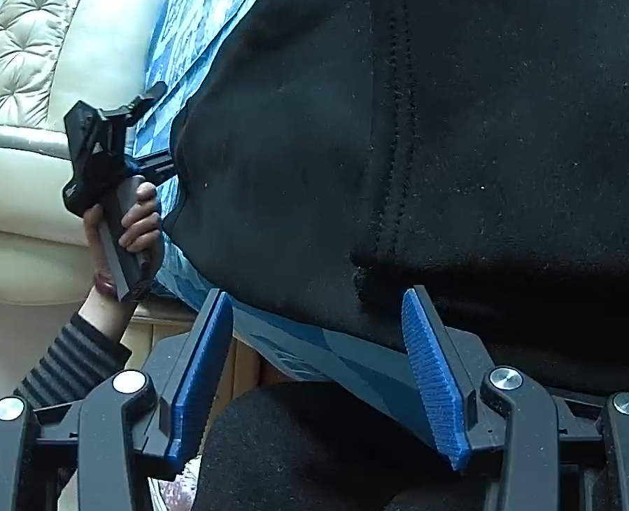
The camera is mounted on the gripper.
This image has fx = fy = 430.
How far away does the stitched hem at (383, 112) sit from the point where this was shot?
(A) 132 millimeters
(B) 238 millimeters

A

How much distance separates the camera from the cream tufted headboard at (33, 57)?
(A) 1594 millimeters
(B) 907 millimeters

B

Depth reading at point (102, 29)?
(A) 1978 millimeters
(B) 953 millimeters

B

